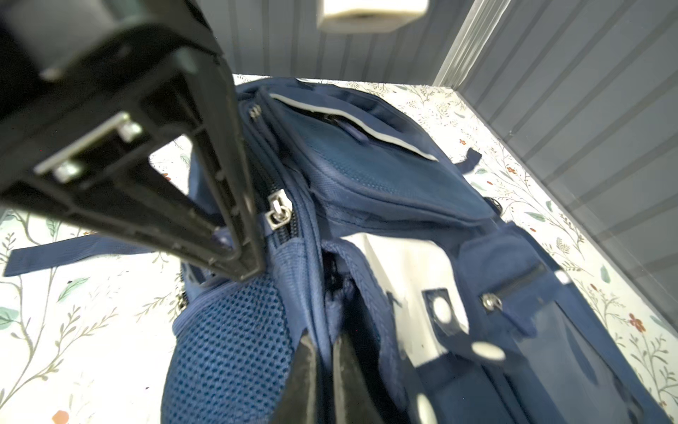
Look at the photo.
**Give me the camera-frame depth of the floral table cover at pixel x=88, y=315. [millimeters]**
196 mm

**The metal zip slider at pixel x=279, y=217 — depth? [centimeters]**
10.4 cm

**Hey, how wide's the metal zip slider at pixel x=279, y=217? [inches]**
0.5 in

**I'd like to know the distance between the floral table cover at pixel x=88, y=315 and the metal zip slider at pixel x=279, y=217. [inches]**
8.5 in

